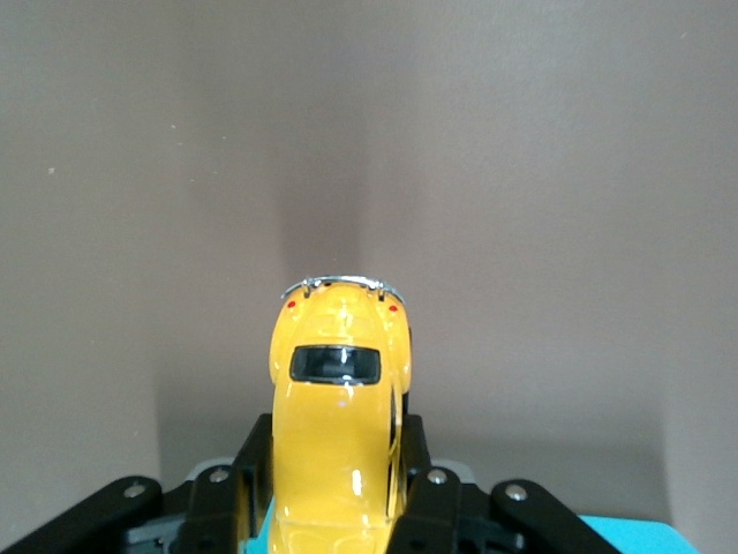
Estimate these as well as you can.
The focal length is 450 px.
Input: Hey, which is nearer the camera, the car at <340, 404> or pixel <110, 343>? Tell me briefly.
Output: The car at <340, 404>.
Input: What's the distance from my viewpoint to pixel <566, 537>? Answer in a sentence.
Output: I'd say 9.2 centimeters.
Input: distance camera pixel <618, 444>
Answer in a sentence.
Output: I'd say 27.4 centimeters.
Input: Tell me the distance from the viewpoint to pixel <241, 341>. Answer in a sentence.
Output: It's roughly 30.0 centimeters from the lens.
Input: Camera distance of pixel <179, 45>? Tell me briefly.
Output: Somewhere near 28.6 centimeters.
